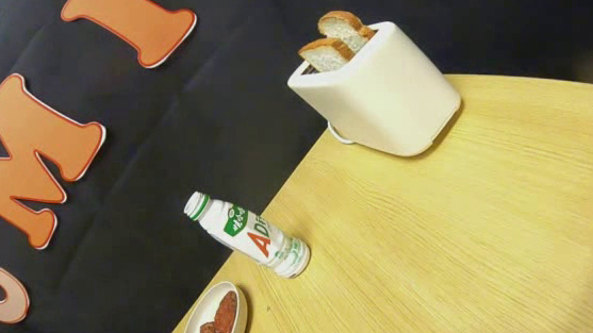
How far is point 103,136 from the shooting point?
0.622 m

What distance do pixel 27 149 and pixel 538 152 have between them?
851 millimetres

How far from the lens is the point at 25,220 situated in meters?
0.587

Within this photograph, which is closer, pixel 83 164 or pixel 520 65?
pixel 83 164

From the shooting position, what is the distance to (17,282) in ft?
2.000

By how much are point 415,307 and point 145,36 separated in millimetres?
696

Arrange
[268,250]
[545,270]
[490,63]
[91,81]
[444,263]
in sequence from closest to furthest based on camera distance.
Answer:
[545,270], [444,263], [268,250], [91,81], [490,63]

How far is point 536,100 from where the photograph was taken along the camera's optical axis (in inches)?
12.22

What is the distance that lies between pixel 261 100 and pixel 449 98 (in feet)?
1.403

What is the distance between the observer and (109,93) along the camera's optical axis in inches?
23.94

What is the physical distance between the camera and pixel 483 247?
26.2cm

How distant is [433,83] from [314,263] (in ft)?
0.983

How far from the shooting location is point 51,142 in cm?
58.1

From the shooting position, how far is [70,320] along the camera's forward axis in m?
0.684

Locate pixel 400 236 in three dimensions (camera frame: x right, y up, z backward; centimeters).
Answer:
(11.4, -8.4, -35.2)

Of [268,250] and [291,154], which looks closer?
[268,250]

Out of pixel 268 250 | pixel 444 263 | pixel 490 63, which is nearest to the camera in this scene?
pixel 444 263

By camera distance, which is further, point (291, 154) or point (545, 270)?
point (291, 154)

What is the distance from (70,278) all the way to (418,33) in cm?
110.7

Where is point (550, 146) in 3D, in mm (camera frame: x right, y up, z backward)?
(244, 32, -264)

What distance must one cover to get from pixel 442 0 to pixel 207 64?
1.984ft

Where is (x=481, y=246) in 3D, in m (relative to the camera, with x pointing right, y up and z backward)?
(0.165, -0.075, -0.264)

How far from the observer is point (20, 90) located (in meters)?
0.532
